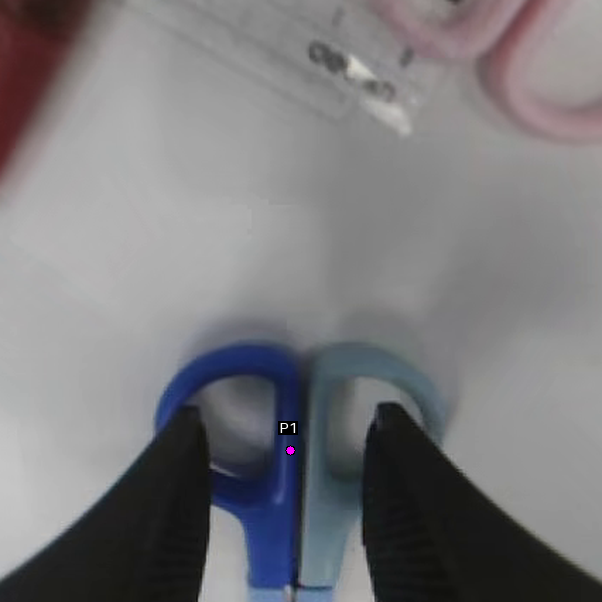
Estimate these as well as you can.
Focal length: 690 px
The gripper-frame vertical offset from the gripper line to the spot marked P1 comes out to 0.7 centimeters down.
